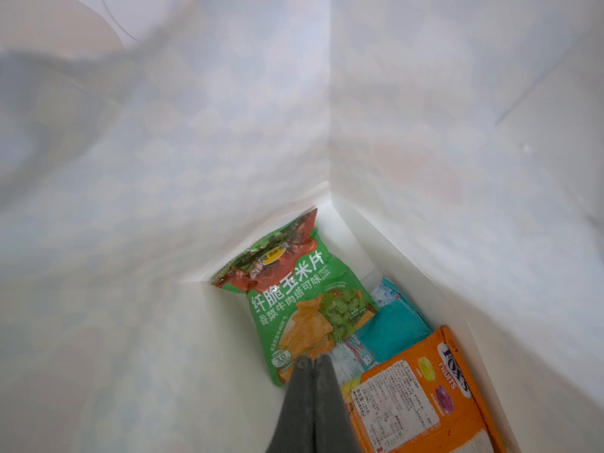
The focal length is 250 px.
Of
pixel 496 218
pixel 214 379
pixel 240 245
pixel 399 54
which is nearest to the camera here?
pixel 399 54

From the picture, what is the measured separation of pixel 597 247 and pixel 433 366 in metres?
0.175

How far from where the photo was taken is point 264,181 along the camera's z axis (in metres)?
0.153

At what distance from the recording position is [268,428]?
227 mm

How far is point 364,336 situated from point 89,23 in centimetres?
42.0

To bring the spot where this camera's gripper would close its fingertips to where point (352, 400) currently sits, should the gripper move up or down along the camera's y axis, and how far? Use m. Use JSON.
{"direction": "down", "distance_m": 0.095}

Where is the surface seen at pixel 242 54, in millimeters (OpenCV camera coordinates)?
(-17, -47, 75)

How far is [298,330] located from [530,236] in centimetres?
20.6

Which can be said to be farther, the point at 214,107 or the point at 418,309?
the point at 418,309

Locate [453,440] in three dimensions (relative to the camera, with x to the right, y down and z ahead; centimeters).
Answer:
(12.1, 15.9, 19.6)

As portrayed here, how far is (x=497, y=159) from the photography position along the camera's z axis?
0.090m

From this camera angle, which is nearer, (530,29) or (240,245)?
(530,29)

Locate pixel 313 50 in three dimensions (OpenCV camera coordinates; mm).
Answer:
(4, -57, 87)

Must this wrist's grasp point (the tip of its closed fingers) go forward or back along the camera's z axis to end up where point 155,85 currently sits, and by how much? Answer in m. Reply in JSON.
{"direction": "back", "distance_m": 0.027}

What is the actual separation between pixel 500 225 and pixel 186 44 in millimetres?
130

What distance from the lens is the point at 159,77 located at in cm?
6.7

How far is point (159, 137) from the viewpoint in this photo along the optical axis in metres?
0.084

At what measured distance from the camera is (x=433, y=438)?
0.651ft

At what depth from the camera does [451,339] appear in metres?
0.225

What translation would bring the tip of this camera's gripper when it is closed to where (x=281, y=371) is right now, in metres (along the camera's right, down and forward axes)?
(-0.025, 0.087, 0.163)

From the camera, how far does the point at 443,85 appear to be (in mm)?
82

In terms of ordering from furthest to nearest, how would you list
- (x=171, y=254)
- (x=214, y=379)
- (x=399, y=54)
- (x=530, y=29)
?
(x=214, y=379) → (x=171, y=254) → (x=399, y=54) → (x=530, y=29)

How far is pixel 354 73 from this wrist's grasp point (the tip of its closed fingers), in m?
0.107

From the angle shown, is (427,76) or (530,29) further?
(427,76)

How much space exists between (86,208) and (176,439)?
5.45 inches

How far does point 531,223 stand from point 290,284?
0.188 m

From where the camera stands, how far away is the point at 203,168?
0.111 meters
